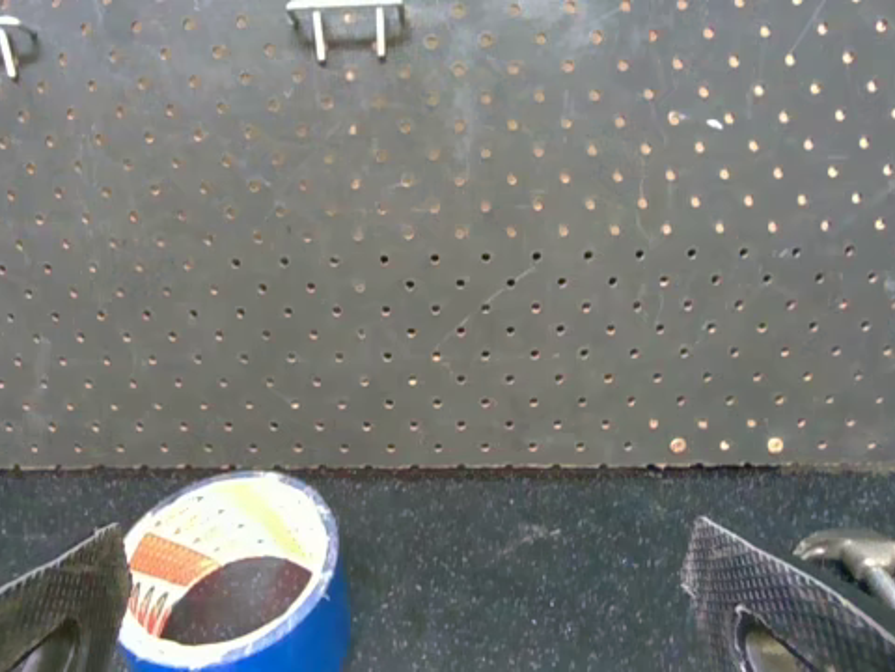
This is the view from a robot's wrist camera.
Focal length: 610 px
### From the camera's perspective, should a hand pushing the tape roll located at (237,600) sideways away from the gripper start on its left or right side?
right

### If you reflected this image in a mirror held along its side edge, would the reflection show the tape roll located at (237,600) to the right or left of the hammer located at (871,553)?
right

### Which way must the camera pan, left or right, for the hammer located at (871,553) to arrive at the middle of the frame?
right

